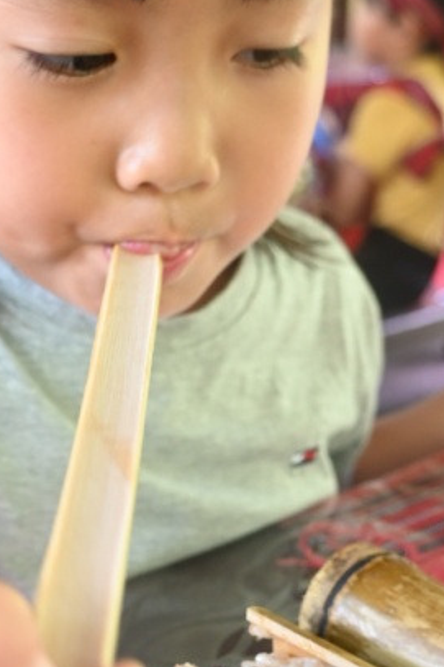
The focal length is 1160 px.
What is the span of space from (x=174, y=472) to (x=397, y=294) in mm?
1555

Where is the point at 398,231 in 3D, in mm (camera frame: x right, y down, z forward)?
(374, -212, 2502)

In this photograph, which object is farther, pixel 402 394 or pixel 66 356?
pixel 402 394

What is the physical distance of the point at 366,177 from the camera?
2527 mm

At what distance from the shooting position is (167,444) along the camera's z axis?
966 millimetres

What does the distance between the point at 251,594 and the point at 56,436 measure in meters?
0.22

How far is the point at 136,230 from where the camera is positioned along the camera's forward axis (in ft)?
2.24

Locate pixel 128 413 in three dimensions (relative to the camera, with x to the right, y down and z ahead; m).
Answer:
(-0.04, 0.03, 0.48)

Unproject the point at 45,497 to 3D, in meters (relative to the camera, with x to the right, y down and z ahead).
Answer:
(-0.14, 0.13, 0.89)

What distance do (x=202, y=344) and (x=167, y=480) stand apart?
0.12m

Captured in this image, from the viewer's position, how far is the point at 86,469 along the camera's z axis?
1.35 feet

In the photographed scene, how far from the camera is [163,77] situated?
2.01 feet

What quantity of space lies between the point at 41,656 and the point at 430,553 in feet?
1.67

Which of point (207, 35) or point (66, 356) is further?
point (66, 356)

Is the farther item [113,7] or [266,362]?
[266,362]

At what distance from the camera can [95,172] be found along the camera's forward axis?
65 cm

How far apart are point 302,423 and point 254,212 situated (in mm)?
357

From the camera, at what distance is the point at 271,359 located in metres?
1.06

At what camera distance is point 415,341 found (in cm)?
231

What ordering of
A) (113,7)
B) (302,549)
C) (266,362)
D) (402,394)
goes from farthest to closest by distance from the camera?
1. (402,394)
2. (266,362)
3. (302,549)
4. (113,7)

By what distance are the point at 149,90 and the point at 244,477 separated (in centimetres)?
45

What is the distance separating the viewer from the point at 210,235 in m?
0.72

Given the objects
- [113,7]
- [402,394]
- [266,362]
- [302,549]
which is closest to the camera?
[113,7]
